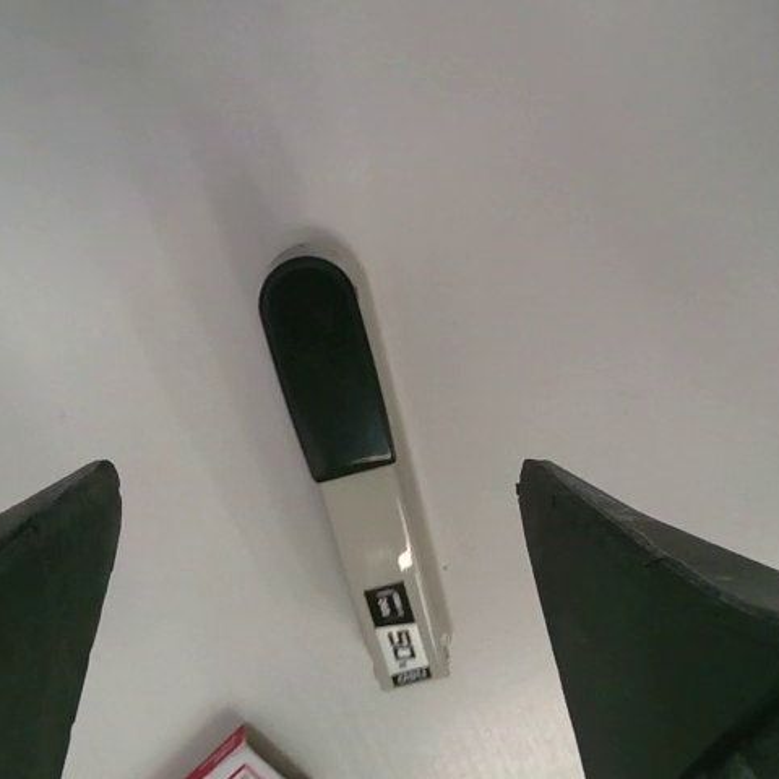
what sideways move puts the gripper in line with the slim beige stapler seen at (x=369, y=528)? Report lengths in centimetres. Count right as positive.
Answer: 1.4
if the hand moves 5 centimetres straight ahead, does it still fall short of the slim beige stapler seen at (x=369, y=528)
Answer: No.
